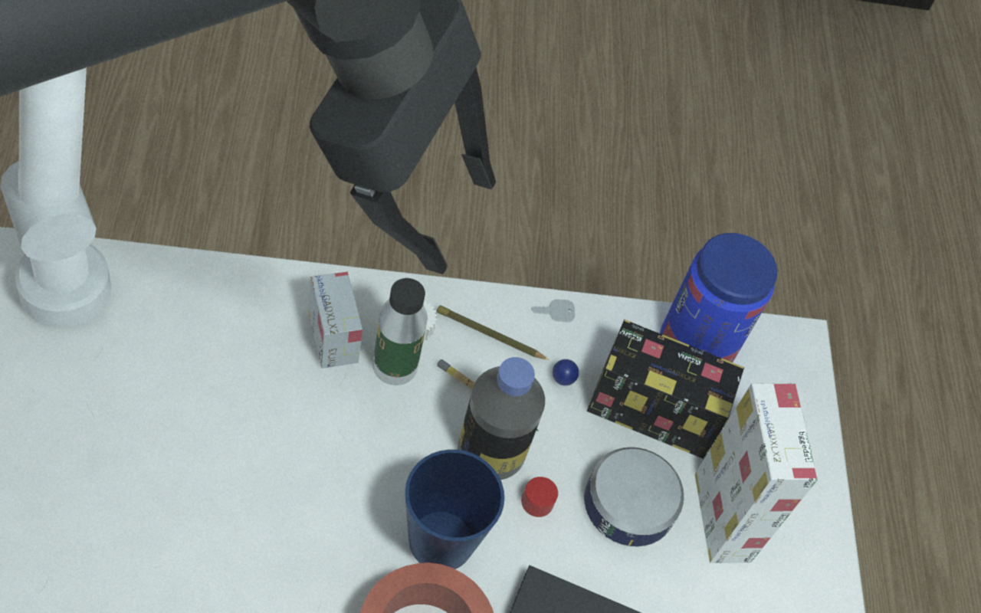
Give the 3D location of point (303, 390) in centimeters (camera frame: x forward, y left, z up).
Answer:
(120.3, 17.1, -7.7)

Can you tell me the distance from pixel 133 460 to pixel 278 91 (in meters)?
1.291

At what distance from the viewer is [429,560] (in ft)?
3.623

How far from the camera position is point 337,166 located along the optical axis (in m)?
0.765

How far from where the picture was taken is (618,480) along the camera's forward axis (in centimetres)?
116.1

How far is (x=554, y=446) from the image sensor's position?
1.210 metres

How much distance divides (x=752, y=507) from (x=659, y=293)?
3.774 ft

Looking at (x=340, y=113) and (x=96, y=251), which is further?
(x=96, y=251)

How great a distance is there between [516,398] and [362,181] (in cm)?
37.2

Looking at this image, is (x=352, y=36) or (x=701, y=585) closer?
(x=352, y=36)

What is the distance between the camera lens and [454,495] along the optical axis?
44.57 inches

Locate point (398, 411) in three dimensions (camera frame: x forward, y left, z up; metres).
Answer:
(1.206, 0.085, -0.096)

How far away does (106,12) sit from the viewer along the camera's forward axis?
51.4cm

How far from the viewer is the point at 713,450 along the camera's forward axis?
1164 millimetres

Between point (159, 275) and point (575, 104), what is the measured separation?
1303mm

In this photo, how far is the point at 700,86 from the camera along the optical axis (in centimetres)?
248.7

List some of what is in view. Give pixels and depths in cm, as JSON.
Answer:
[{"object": "cylinder", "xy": [539, 496], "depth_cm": 115.5}, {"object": "box", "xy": [755, 473], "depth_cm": 106.4}]

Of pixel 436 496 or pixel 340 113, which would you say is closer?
pixel 340 113
